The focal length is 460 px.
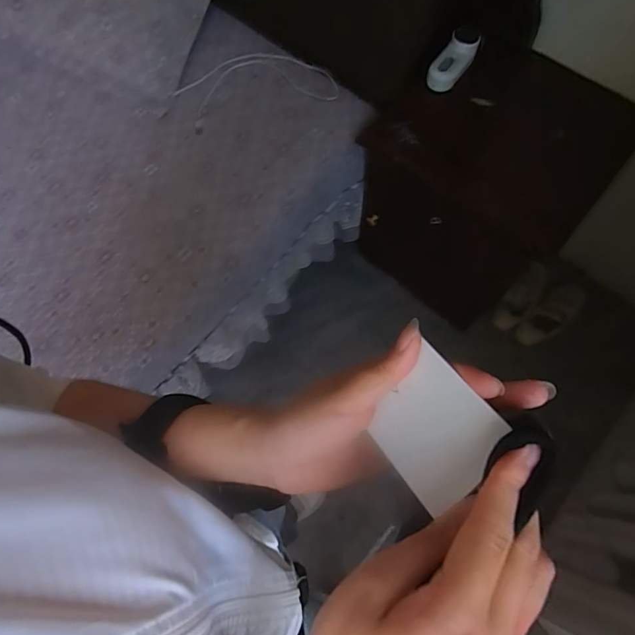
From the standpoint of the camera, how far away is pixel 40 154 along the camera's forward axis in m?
1.000

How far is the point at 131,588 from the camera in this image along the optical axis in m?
0.180

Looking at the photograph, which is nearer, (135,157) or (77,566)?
(77,566)

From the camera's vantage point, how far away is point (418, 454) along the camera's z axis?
0.227 meters

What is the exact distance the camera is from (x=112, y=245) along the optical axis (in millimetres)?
891

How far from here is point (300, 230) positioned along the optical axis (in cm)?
105.3

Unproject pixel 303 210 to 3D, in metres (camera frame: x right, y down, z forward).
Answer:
(-0.030, -0.237, 1.005)

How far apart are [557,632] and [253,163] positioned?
0.971m

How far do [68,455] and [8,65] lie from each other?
3.826 ft

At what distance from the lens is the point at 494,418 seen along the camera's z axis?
20.2 cm

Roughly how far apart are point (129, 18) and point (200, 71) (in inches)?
6.49

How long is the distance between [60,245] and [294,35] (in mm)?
775

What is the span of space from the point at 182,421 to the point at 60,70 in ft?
3.658

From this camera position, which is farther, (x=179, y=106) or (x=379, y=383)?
(x=179, y=106)

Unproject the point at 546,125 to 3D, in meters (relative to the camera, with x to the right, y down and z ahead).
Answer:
(0.478, -0.402, 0.952)

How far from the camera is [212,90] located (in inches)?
40.18

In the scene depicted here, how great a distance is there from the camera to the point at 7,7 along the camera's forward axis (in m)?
0.987

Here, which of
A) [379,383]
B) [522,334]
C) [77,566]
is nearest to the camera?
[77,566]

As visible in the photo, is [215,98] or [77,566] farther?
[215,98]

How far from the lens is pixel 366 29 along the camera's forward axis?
1.122 metres

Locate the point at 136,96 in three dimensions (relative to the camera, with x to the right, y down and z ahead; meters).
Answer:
(-0.408, -0.498, 1.026)

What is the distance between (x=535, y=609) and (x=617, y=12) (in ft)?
3.468

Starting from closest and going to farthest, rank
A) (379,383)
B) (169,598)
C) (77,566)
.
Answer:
1. (77,566)
2. (169,598)
3. (379,383)
